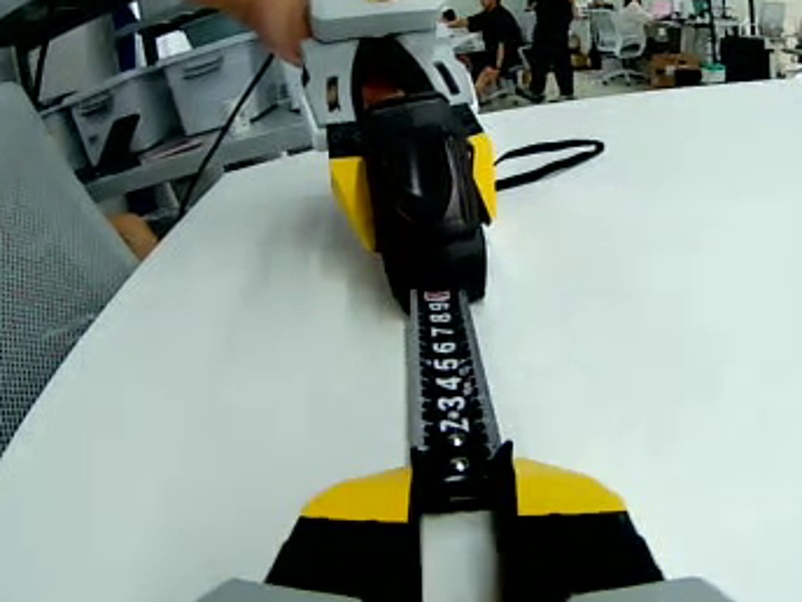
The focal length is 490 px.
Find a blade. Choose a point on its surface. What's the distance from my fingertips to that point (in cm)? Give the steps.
Where the fingertips would meet: pixel (482, 457), depth ≈ 12.5 cm
Blade: pixel (455, 437), depth ≈ 12.6 cm
Forward = object depth - fingertip depth = 12.6 - 12.5 = 0.1 cm
Right of the fingertips ≈ -0.7 cm
Down from the fingertips ≈ -0.6 cm
Distance = √(forward² + right² + down²) = √(0.1² + (-0.7)² + (-0.6)²) = 0.9 cm
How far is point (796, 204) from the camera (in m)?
0.25
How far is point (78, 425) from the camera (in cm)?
15.1
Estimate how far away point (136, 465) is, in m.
0.13
